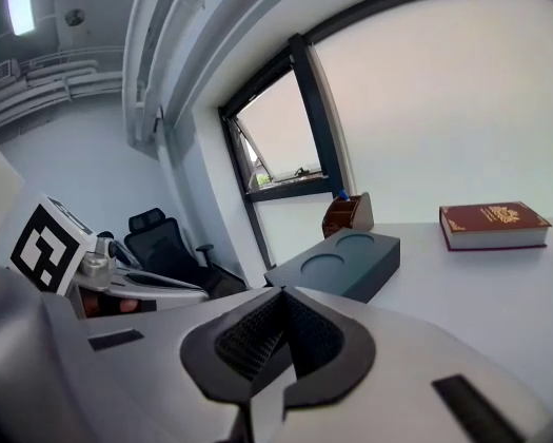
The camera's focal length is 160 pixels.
Need depth of point <200, 212> from the camera. Reply in plain English.
The z-distance from the camera to point <200, 212> is 1.73 meters.
How far off is point <165, 185> from whoever took this picture? Reply in plain English.
The z-distance from the camera to point <165, 185> is 1.83 meters.
What is the distance between the camera and point <151, 230>? Reply in plain English.
Seen from the camera, point <151, 230> lies at a depth of 1.26 meters.
Give me the direct distance from point <165, 185> to point <308, 142>. Reply in plain English.
Point <165, 185> and point <308, 142> are 1.85 meters apart.
Tell me which of point <308, 142> and point <169, 164> sits nearer to the lens. Reply in plain English.
Looking at point <308, 142> and point <169, 164>, what sits nearer the lens is point <308, 142>.
How far away does point <221, 153> sit from the point where this was shot? Reply in plain English.
The depth of point <221, 153> is 1.29 meters.
